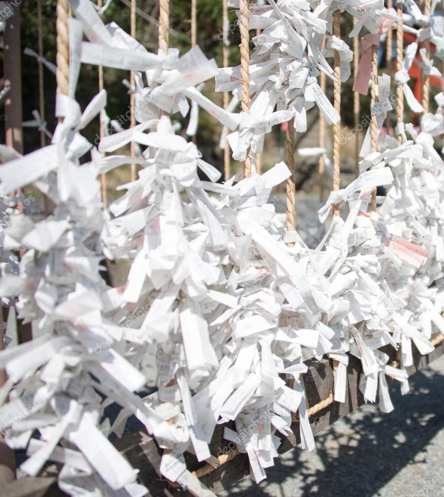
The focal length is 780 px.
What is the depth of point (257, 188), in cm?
95.4
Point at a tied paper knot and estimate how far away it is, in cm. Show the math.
Position in the image: (367, 57)
Edges: (357, 91), (384, 17)
Apparent size = √((384 − 357)² + (91 − 17)²) = 79 px
True size ≈ 11.9 cm
Distance from the camera = focal length × true size / apparent size = 780 × 11.9 / 79 = 117.5 cm
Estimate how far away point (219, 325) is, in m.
0.94
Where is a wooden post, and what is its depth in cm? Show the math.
Position in the image: (13, 108)
Edges: (13, 7), (23, 339)
Apparent size = √((23 − 13)² + (339 − 7)²) = 332 px
True size ≈ 61.5 cm
Distance from the camera = focal length × true size / apparent size = 780 × 61.5 / 332 = 144.5 cm
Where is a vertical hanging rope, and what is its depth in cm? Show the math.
Position in the image: (337, 126)
Edges: (334, 373), (337, 9)
Apparent size = √((337 − 334)² + (373 − 9)²) = 364 px
True size ≈ 51.6 cm
Distance from the camera = focal length × true size / apparent size = 780 × 51.6 / 364 = 110.6 cm
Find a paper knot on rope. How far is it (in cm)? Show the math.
Position in the image: (378, 110)
Edges: (364, 157), (389, 76)
Apparent size = √((389 − 364)² + (157 − 76)²) = 85 px
True size ≈ 12.6 cm
Distance from the camera = focal length × true size / apparent size = 780 × 12.6 / 85 = 115.6 cm
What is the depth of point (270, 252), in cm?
94.4
